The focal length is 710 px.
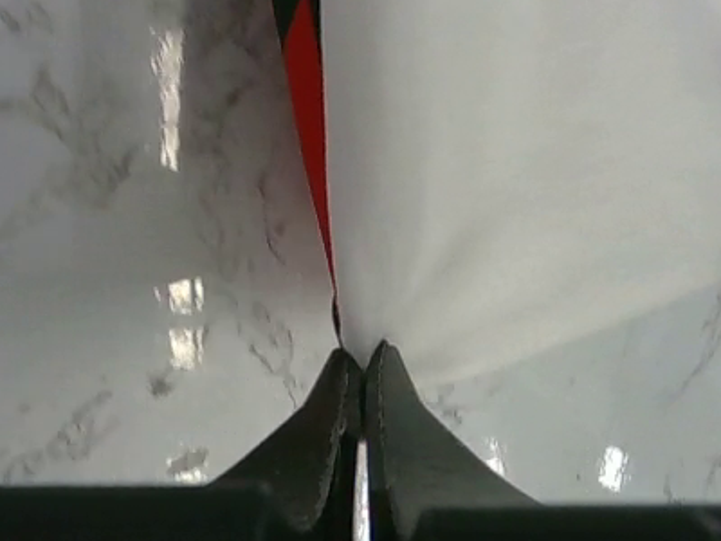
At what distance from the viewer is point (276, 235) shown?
16.9 centimetres

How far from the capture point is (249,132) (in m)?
0.16

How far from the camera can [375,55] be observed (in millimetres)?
137

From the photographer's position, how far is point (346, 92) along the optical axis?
5.27 inches

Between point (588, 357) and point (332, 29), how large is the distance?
170 millimetres

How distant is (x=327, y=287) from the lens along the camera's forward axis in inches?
7.20

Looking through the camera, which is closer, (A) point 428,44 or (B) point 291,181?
(A) point 428,44

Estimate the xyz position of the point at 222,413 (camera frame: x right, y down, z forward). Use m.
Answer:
(-0.035, 0.037, 0.182)

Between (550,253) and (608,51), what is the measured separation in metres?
0.05

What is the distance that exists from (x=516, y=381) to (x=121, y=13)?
0.17m

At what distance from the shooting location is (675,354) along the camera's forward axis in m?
0.28

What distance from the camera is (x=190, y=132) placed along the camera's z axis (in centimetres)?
14.9

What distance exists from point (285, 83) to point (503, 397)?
13.4 cm

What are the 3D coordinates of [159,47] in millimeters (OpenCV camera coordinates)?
(-40, -44, 140)

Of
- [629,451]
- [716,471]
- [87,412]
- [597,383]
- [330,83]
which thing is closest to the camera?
[330,83]

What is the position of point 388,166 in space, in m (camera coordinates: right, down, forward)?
(0.006, -0.021, 0.142)

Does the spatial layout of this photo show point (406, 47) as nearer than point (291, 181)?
Yes

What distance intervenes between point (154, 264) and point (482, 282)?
74 mm

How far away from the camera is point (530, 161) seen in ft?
0.54

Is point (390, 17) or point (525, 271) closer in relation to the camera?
point (390, 17)

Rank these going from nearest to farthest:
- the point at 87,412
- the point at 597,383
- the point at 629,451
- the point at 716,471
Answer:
1. the point at 87,412
2. the point at 597,383
3. the point at 629,451
4. the point at 716,471

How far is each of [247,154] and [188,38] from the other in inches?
1.09

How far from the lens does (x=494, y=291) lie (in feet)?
0.54
